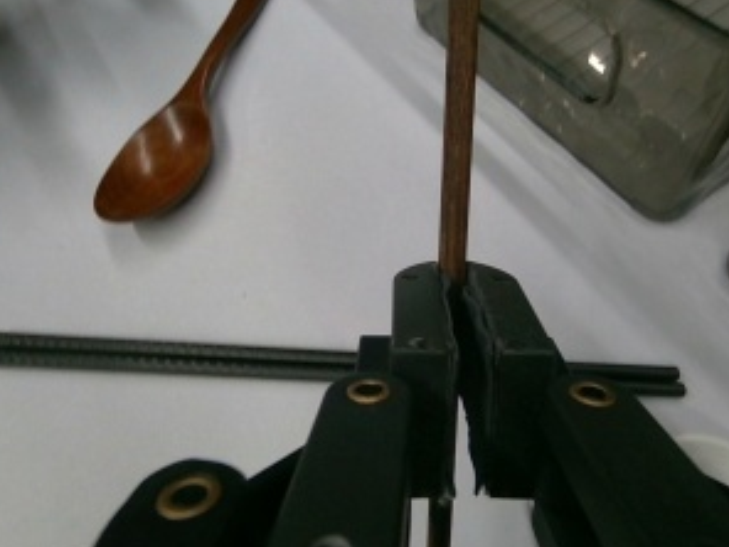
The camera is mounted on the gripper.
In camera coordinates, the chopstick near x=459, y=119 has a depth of 8.2 cm.
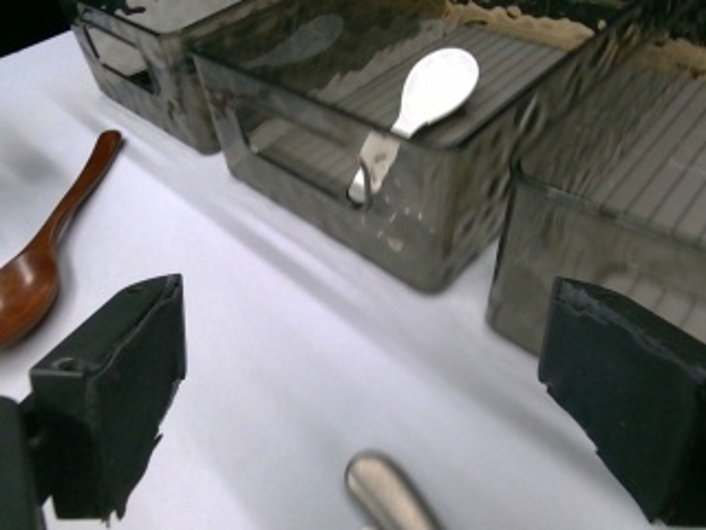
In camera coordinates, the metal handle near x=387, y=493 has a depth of 15.3 cm.
